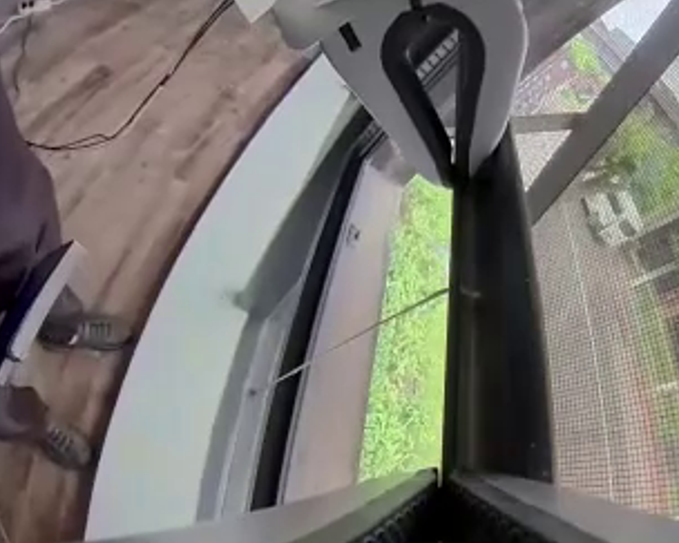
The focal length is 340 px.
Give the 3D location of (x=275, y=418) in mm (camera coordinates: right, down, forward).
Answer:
(-71, 150, 340)

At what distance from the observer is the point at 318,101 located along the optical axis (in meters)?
1.956

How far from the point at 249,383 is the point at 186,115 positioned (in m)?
1.312

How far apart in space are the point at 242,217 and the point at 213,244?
168 millimetres

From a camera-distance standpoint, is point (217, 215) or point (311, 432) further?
point (217, 215)

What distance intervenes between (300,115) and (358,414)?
1797 mm

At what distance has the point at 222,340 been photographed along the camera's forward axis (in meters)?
1.152

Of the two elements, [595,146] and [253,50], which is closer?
[595,146]

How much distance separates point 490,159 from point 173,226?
4.620ft

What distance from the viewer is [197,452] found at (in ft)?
3.164

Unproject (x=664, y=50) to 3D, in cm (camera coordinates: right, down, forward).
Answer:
(36.3, -29.1, 25.0)

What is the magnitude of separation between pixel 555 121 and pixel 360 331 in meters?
0.420

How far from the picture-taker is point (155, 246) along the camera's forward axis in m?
1.290

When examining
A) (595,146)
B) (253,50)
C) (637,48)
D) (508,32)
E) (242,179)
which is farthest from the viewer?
(253,50)

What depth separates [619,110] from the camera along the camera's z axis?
336 millimetres

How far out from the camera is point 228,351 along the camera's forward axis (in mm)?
1141

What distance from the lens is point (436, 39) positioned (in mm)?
378

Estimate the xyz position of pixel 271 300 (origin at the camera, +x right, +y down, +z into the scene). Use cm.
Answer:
(-22.3, 9.2, 112.7)

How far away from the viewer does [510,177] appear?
0.463 feet

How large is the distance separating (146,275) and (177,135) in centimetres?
71.3

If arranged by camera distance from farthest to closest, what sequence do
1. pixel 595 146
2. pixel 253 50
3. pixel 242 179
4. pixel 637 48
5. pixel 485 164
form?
1. pixel 253 50
2. pixel 242 179
3. pixel 595 146
4. pixel 637 48
5. pixel 485 164

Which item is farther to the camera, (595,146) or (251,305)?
(251,305)

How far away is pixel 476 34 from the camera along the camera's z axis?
0.122 metres
